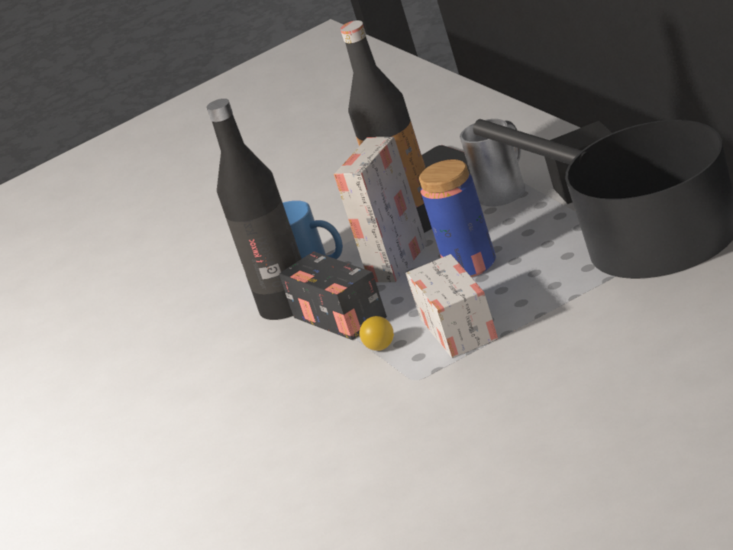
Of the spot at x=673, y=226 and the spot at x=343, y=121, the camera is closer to the spot at x=673, y=226.
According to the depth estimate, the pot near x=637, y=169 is 3.47 m from the camera.
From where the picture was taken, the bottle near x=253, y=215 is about 3.44 m away.
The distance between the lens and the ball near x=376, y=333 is 3.34 m.
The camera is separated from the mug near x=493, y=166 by 3.59 m.
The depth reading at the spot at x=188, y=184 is 3.96 m.
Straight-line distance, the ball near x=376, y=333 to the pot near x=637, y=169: 0.42 m.
